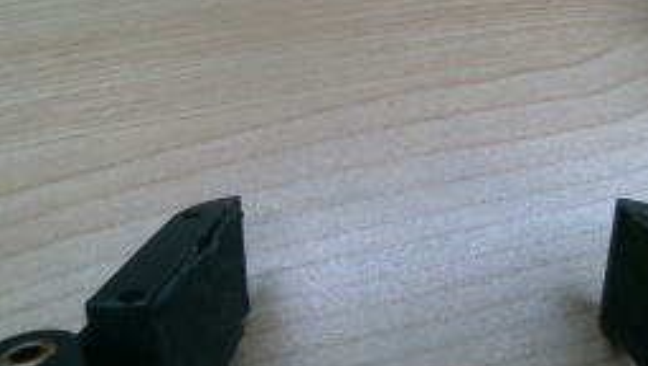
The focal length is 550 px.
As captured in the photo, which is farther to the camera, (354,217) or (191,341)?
(354,217)

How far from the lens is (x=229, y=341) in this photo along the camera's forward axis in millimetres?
86

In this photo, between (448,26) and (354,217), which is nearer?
(354,217)

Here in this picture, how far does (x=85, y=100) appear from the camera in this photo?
139 mm

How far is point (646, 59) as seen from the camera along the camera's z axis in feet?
0.440

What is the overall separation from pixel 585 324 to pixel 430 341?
0.031 meters

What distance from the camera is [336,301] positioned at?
0.357 ft

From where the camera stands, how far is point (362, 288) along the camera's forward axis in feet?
0.360

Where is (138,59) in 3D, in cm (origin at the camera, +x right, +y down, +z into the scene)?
(-4.6, -3.1, 14.5)

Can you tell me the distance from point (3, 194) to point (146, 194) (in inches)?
1.24

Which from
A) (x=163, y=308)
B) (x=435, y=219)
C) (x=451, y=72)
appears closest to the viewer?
(x=163, y=308)

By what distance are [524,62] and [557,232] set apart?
48 mm

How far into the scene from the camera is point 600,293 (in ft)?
0.344

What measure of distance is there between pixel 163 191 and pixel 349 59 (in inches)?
2.18

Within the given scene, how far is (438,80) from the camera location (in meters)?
0.136

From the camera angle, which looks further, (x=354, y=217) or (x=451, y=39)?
(x=451, y=39)

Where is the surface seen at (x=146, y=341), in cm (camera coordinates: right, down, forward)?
(-2.0, 1.8, 6.3)

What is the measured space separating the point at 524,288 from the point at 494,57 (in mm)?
62

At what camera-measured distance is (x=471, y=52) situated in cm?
13.9

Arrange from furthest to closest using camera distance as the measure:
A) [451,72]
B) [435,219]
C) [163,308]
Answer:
1. [451,72]
2. [435,219]
3. [163,308]

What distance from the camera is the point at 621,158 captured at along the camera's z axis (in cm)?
12.0

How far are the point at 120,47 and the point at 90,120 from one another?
2.3 centimetres

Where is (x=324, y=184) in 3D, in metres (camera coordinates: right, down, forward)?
(0.000, 0.000, 0.123)
